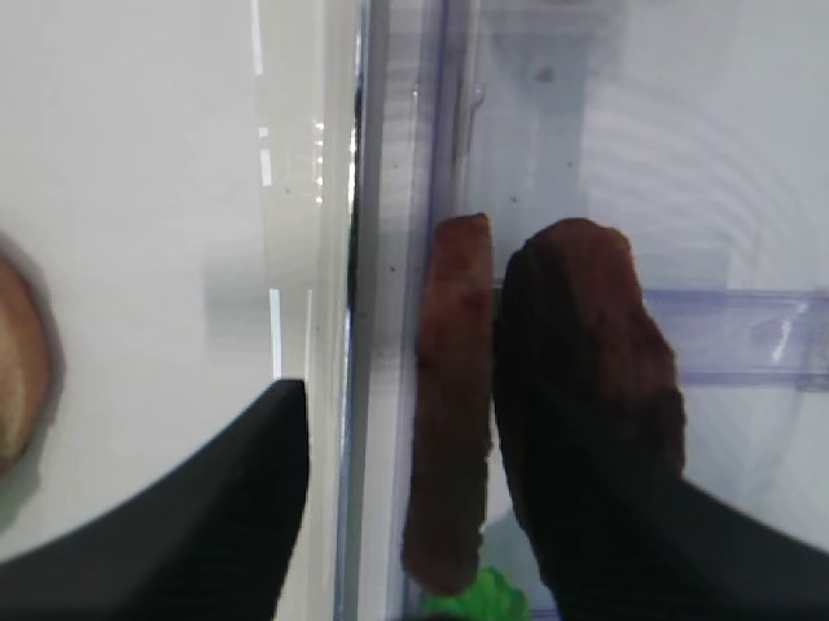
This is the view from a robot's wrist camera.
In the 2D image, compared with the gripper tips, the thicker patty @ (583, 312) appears higher.
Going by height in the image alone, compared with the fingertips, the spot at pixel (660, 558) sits lower.
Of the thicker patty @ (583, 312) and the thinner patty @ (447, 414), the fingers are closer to the thinner patty.
